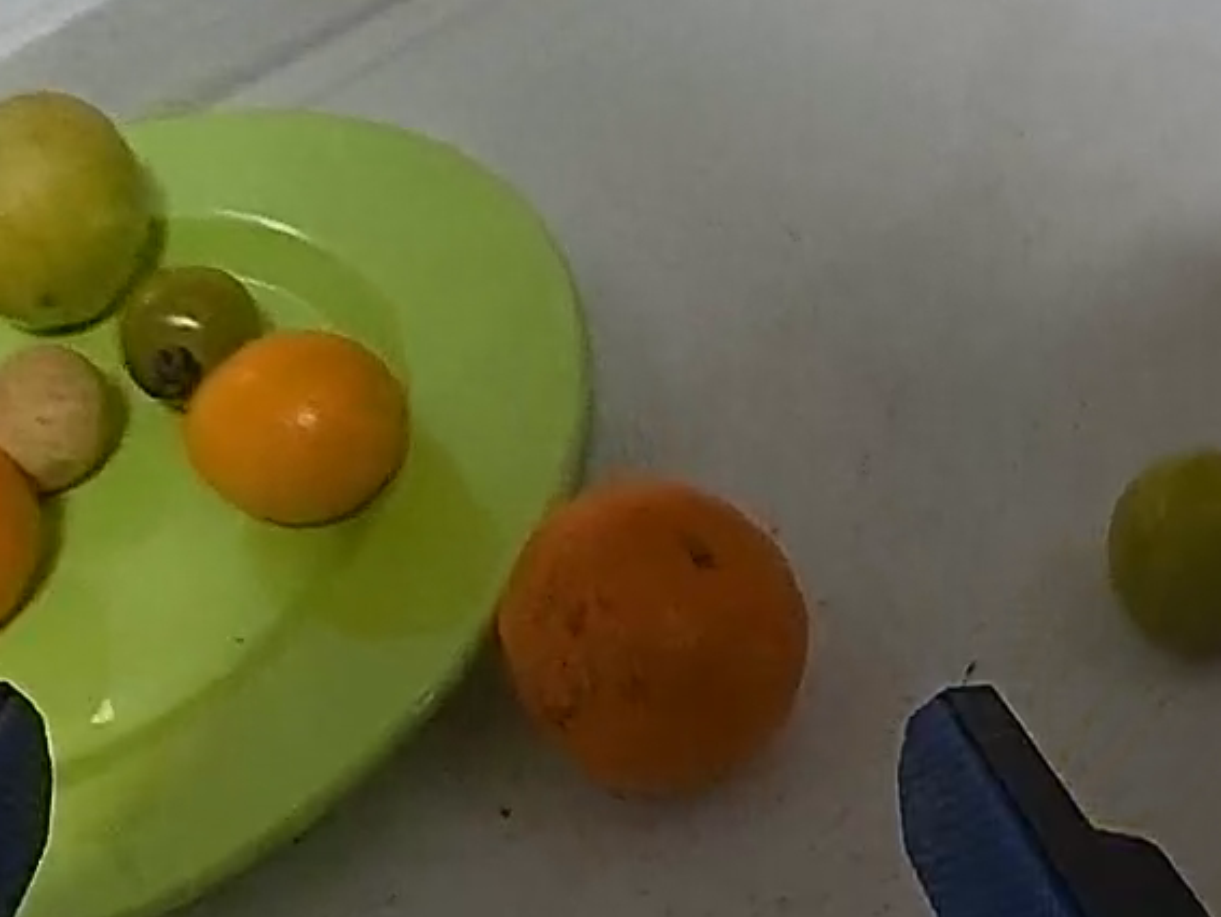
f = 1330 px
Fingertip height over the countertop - 5.9 cm
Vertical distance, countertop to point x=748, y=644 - 2.9 cm
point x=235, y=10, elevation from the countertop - 2.2 cm
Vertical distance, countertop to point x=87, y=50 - 3.2 cm
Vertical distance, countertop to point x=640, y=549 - 3.8 cm
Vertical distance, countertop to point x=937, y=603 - 0.0 cm
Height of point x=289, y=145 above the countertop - 1.9 cm
